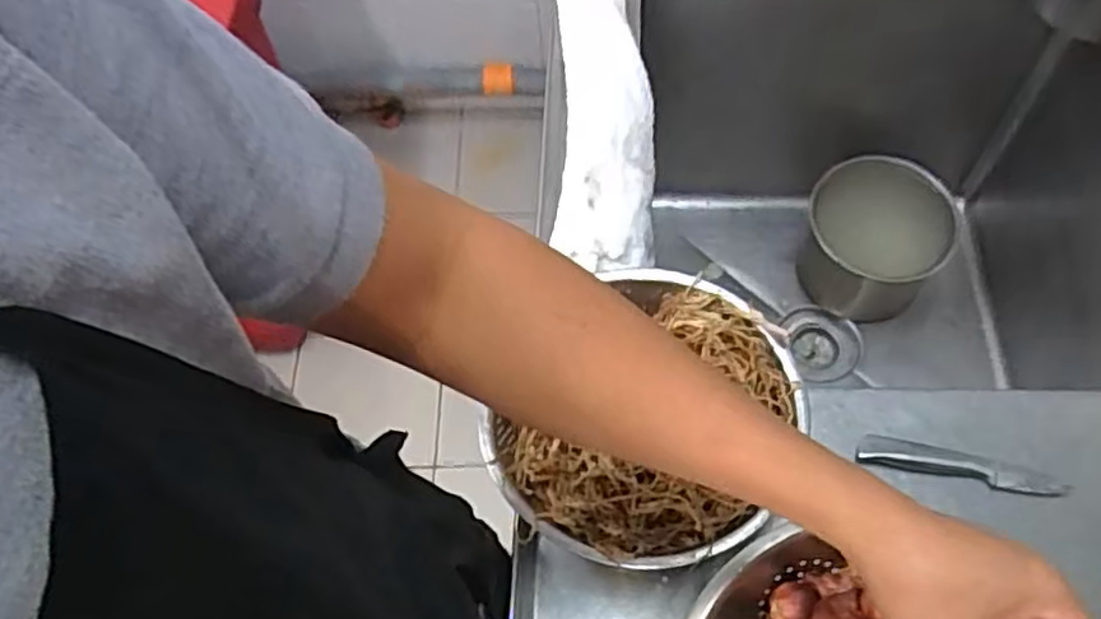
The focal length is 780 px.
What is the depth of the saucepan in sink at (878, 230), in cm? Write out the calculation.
Edge pixels: (875, 155), (875, 323)
True size ≈ 22.4 cm
Size in pixels = 323 − 155 = 168 px
Depth = focal length × true size / size in pixels = 780 × 22.4 / 168 = 104.0 cm
